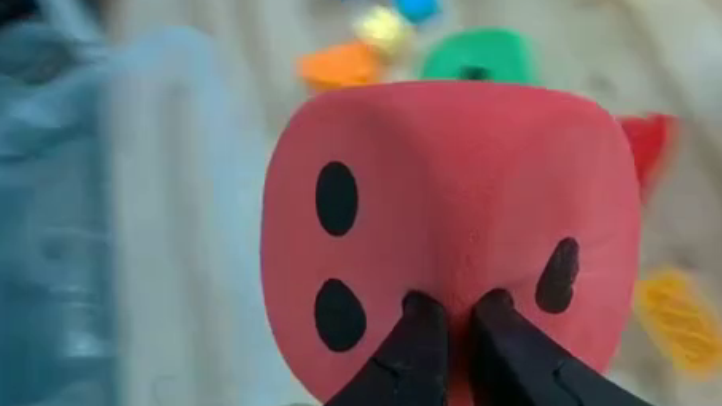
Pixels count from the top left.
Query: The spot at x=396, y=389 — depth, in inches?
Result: 2.6
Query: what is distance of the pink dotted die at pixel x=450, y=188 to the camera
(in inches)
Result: 4.0
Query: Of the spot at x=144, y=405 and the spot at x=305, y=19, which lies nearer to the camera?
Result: spot at x=144, y=405
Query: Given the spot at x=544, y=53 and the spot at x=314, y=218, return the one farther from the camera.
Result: spot at x=544, y=53
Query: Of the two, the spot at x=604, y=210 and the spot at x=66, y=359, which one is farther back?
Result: spot at x=66, y=359
